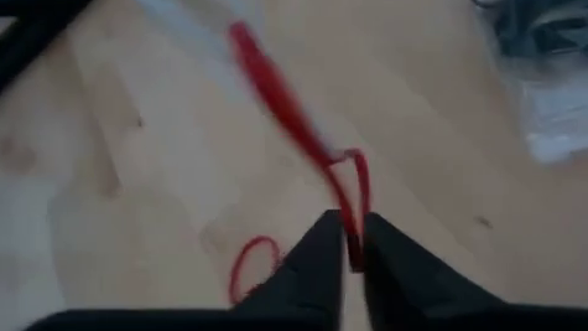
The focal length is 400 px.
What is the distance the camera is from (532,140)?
20.3 cm

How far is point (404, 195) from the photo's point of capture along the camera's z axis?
227mm

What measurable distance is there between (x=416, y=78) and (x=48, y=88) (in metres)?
0.416

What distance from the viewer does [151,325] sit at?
3.6 cm

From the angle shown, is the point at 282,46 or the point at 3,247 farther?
the point at 3,247

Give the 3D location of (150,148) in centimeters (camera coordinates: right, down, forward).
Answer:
(-12.1, -1.5, 34.3)

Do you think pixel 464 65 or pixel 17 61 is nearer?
pixel 464 65

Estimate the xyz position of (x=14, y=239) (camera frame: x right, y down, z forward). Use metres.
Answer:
(-0.262, 0.070, 0.384)

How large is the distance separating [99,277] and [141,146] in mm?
109

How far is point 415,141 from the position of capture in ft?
0.772

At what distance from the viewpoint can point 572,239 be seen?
0.595 feet

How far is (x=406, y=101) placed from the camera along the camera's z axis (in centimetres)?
24.8

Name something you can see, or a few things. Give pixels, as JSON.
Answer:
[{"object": "red band", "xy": [350, 190]}]

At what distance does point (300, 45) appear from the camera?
0.306 meters

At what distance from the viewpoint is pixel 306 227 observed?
248mm

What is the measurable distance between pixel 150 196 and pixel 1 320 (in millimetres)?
174

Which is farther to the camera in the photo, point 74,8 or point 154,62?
point 74,8
